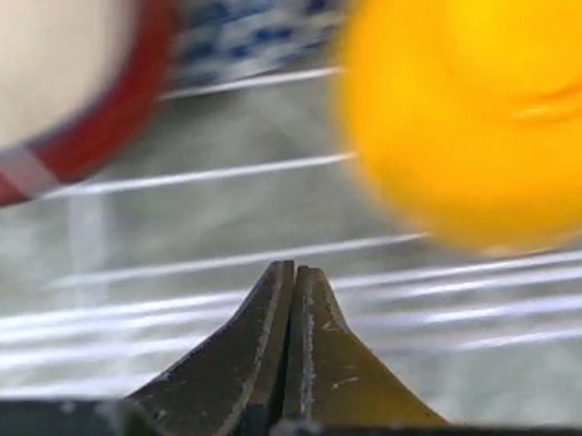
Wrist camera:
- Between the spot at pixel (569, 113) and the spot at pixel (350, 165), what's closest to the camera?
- the spot at pixel (569, 113)
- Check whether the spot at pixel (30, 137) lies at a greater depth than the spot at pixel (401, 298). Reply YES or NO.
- NO
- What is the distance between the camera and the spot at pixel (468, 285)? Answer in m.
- It's about 0.257 m away.
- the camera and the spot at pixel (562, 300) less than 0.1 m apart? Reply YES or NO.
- NO
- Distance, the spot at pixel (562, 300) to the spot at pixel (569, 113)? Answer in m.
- Close to 0.094 m.
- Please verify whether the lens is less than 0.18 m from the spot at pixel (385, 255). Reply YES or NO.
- NO
